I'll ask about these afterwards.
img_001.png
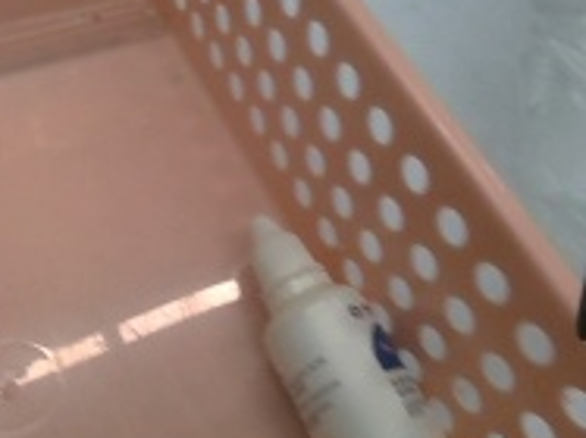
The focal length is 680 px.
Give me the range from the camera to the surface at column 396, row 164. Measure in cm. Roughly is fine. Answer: About 16 centimetres
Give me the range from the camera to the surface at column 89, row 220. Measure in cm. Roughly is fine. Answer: About 21 centimetres
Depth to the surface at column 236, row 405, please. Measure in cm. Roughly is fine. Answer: About 19 centimetres
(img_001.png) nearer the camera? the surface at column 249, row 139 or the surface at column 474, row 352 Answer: The surface at column 474, row 352
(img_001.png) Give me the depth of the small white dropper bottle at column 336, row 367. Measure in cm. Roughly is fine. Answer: About 17 centimetres
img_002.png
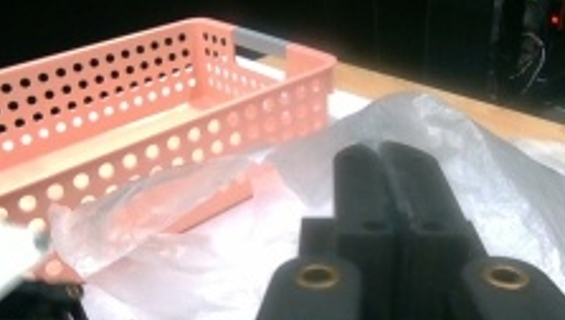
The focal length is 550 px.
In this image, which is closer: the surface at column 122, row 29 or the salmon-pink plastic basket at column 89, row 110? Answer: The salmon-pink plastic basket at column 89, row 110
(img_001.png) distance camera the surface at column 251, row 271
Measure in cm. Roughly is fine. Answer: About 21 centimetres
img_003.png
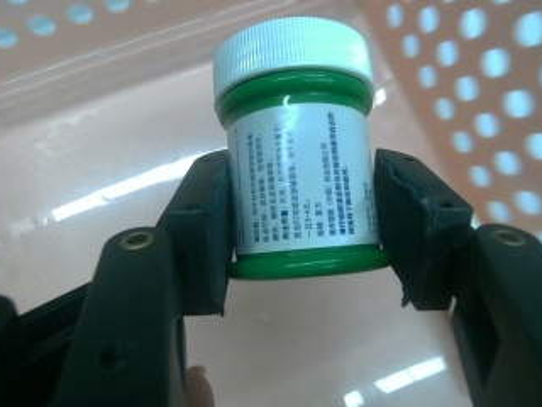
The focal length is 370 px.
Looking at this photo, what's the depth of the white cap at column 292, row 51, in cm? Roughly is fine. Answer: About 9 centimetres
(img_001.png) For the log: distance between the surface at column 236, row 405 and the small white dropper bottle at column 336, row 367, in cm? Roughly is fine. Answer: About 4 centimetres
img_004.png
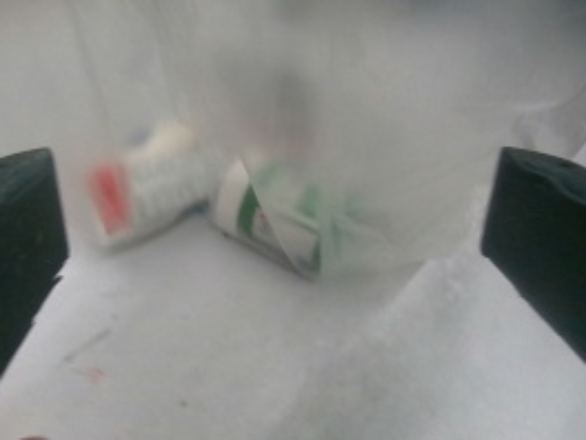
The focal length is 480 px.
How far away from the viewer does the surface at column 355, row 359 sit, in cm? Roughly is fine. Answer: About 20 centimetres
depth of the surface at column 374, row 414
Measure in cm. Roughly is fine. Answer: About 19 centimetres
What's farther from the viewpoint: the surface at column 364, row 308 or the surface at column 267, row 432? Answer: The surface at column 364, row 308
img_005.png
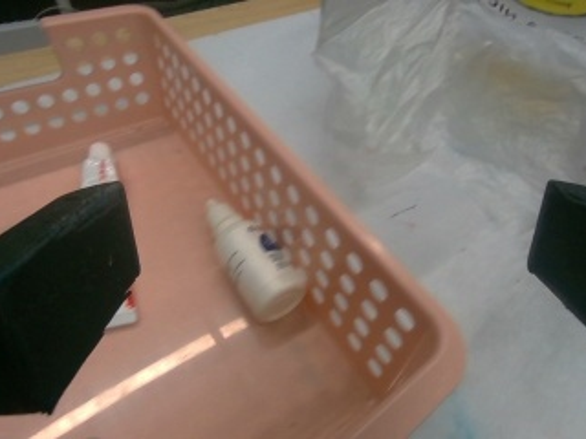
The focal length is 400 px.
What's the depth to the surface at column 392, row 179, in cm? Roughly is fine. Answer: About 29 centimetres
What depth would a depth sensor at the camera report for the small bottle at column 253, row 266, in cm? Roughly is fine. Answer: About 20 centimetres
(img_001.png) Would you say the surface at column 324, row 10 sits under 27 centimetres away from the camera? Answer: Yes
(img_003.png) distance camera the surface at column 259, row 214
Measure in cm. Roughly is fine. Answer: About 9 centimetres
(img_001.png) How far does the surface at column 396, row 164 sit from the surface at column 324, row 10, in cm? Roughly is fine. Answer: About 4 centimetres
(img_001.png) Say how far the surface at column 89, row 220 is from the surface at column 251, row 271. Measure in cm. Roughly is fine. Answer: About 5 centimetres
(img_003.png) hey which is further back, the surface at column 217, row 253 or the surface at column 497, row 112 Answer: The surface at column 497, row 112
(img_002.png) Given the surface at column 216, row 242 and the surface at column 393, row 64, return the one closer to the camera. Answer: The surface at column 216, row 242
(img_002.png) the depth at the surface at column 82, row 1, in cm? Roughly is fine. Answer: About 120 centimetres
